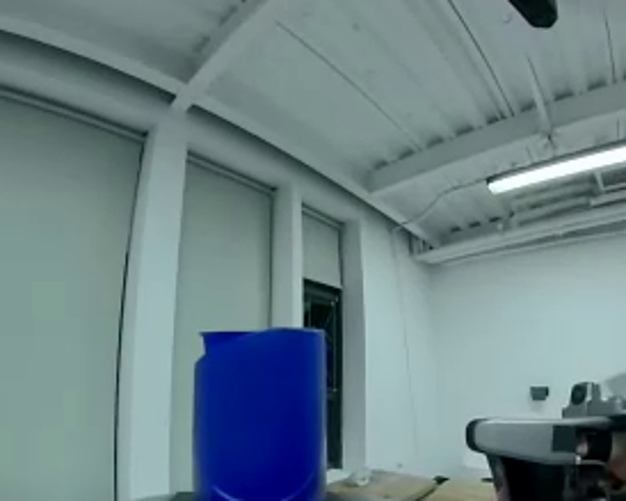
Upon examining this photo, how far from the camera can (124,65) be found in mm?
1547

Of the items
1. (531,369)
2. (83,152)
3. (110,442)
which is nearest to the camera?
(110,442)

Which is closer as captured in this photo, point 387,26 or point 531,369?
point 387,26

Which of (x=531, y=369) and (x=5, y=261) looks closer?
(x=5, y=261)

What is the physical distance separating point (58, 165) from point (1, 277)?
0.64 metres

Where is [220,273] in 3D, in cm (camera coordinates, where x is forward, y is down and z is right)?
(206.0, 13.1, -56.2)

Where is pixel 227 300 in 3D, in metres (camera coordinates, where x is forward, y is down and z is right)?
(2.039, 0.300, -0.519)

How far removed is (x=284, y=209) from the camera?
248.9cm

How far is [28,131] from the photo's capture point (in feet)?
4.54

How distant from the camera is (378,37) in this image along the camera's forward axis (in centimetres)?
178.7

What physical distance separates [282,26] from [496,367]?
3.35 m

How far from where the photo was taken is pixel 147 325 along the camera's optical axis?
1454 mm

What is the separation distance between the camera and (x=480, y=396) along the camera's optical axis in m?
3.18

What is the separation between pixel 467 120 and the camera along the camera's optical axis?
2.35 m

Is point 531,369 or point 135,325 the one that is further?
point 531,369

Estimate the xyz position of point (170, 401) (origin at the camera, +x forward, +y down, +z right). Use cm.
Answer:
(143.0, 70.8, -67.0)

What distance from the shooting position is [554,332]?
9.739ft

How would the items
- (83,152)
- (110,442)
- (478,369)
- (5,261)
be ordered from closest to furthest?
(5,261)
(110,442)
(83,152)
(478,369)

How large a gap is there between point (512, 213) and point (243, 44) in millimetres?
3017

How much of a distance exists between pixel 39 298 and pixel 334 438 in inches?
91.62

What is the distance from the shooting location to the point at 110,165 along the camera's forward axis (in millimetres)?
1700

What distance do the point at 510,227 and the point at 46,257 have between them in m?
3.62

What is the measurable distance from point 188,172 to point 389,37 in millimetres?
1372
